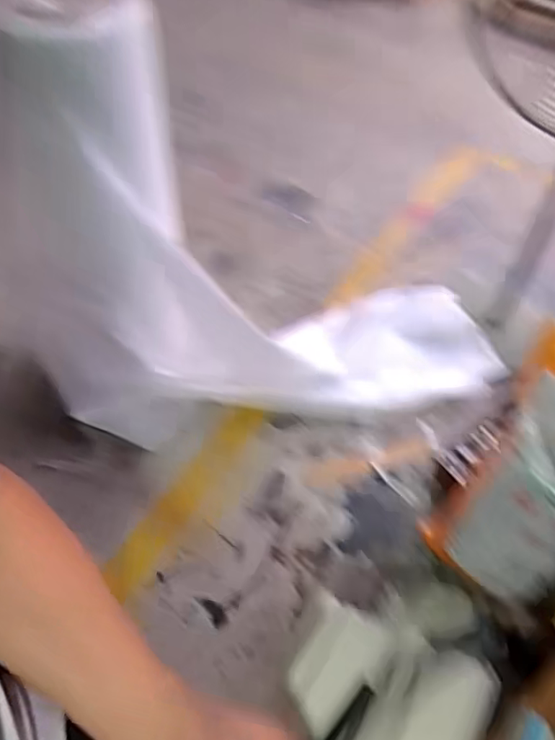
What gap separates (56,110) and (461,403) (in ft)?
4.263

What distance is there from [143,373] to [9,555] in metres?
1.376

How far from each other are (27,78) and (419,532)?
1377mm

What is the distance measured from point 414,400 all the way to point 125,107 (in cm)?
110.3

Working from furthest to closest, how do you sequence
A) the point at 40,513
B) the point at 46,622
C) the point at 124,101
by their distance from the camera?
the point at 124,101, the point at 40,513, the point at 46,622

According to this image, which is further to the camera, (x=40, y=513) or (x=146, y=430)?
(x=146, y=430)

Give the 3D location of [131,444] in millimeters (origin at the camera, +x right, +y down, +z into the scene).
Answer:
(-435, 222, 1704)

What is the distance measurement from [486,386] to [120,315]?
3.848 ft

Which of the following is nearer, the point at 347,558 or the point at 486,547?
the point at 486,547

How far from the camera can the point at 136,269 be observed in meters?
1.396

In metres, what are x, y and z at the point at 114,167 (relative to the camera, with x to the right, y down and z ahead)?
(-0.351, -0.435, 1.235)

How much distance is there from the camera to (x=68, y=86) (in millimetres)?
1119

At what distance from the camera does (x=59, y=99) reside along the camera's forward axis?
45.63 inches

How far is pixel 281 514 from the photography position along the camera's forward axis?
5.153 ft

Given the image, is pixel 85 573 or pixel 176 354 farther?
pixel 176 354

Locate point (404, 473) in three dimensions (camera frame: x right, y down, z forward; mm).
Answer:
(387, 314, 1732)

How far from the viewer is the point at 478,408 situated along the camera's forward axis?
1696 mm

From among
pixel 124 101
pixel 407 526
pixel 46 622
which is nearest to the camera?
pixel 46 622

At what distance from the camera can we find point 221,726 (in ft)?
1.262

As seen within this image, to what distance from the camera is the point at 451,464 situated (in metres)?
1.646

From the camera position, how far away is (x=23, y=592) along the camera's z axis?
15.72 inches

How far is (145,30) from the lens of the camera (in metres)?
1.172

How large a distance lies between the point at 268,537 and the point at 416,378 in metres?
0.732
